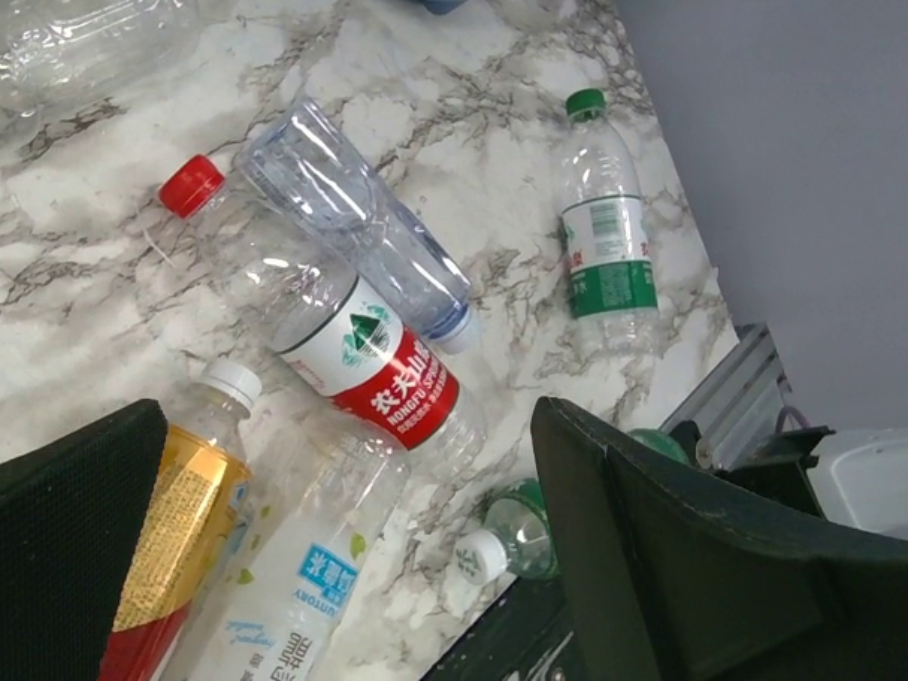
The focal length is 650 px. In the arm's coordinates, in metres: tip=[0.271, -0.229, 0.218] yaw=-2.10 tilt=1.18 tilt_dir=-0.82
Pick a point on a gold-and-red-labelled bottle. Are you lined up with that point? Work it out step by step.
Gold-and-red-labelled bottle: pixel (202, 480)
Where the gripper would land, going straight down: (113, 444)
Error right in the image ≈ 0.022 m
Error up in the image ≈ -0.017 m
Image right, in the arm's axes = (cos(yaw), sin(yaw)) = (cos(-2.10), sin(-2.10)) = (-0.505, -0.863)
Image up, in the arm's axes = (-sin(yaw), cos(yaw)) = (0.863, -0.505)
Move = error right · image right + error up · image up = 0.022 · (-0.505, -0.863) + (-0.017) · (0.863, -0.505) = (-0.026, -0.010) m
New position = tip + move = (0.271, -0.229) + (-0.026, -0.010) = (0.245, -0.239) m
Distance to move = √((-0.026)² + (-0.010)²) = 0.028 m
Lined up (within 0.02 m)? 0.028 ≥ 0.02, so no
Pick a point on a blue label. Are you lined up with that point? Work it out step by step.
Blue label: pixel (326, 569)
Where the gripper would land, going straight down: (113, 444)
Error right in the image ≈ 0.085 m
Error up in the image ≈ -0.059 m
Image right, in the arm's axes = (cos(yaw), sin(yaw)) = (cos(-2.10), sin(-2.10)) = (-0.505, -0.863)
Image up, in the arm's axes = (-sin(yaw), cos(yaw)) = (0.863, -0.505)
Move = error right · image right + error up · image up = 0.085 · (-0.505, -0.863) + (-0.059) · (0.863, -0.505) = (-0.094, -0.044) m
New position = tip + move = (0.271, -0.229) + (-0.094, -0.044) = (0.177, -0.273) m
Distance to move = √((-0.094)² + (-0.044)²) = 0.104 m
Lined up (within 0.02 m)? 0.104 ≥ 0.02, so no
